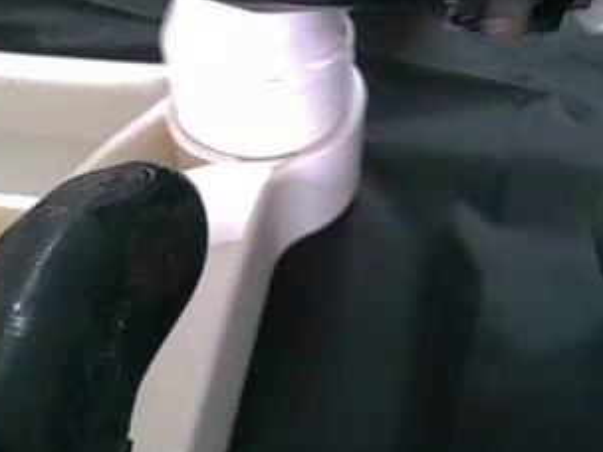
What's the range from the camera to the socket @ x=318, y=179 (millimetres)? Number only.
236

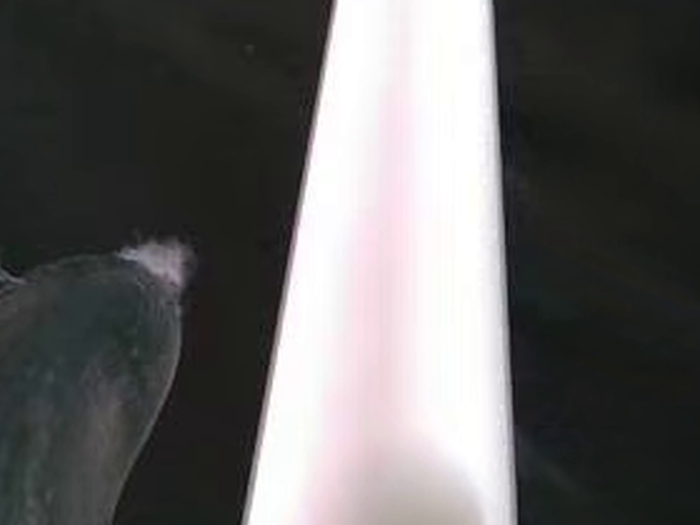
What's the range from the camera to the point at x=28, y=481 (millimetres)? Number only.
68

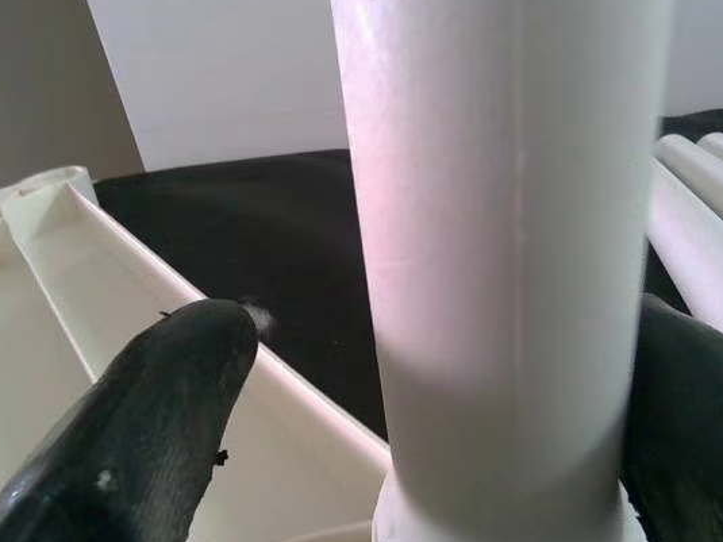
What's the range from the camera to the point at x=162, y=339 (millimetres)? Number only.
77

